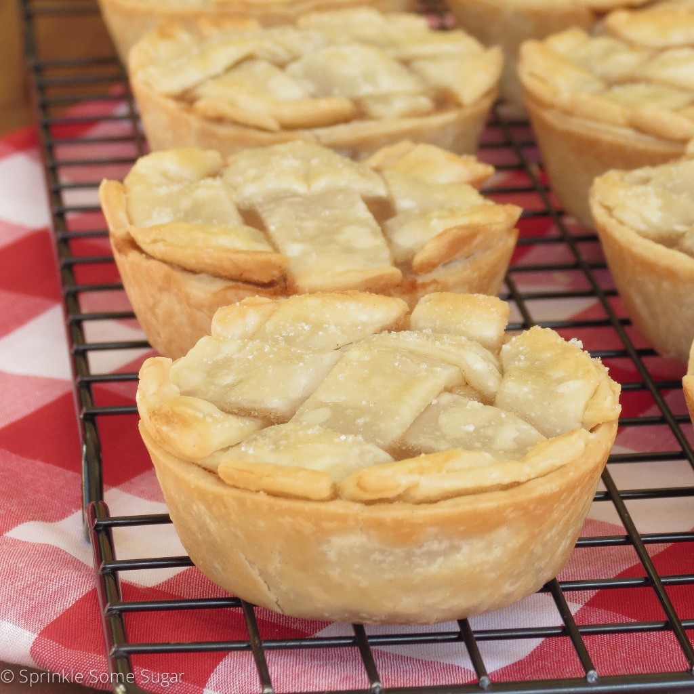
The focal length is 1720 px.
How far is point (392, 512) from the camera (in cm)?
25.9
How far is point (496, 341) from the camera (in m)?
0.307
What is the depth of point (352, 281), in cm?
32.3
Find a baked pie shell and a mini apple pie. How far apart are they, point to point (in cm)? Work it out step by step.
Baked pie shell: at (383, 543), depth ≈ 26.1 cm
Mini apple pie: at (377, 455), depth ≈ 27.0 cm
Difference across the image ≈ 1.3 cm
Depth difference = 27.0 - 26.1 = 0.9 cm
Straight-line distance = √(difference across the image² + depth difference²) = √(1.3² + 0.9²) = 1.6 cm
